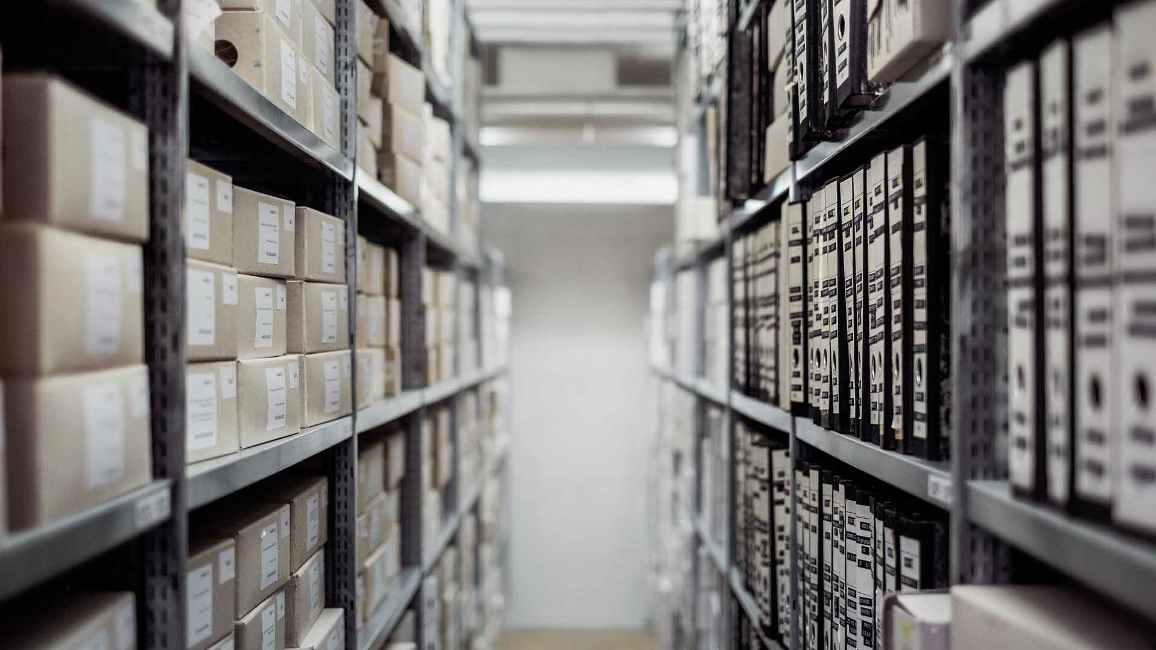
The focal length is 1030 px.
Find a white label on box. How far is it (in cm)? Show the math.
Location: (104, 434)
Opposite edges: (103, 384), (104, 486)
Span in pixels = sqrt((104 - 103)**2 + (486 - 384)**2) = 102 px
True span ~ 9.3 cm
Depth = focal length * true span / span in pixels = 1030 * 9.3 / 102 = 93.9 cm
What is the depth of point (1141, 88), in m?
0.791
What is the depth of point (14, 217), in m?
0.899
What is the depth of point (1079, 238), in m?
0.854
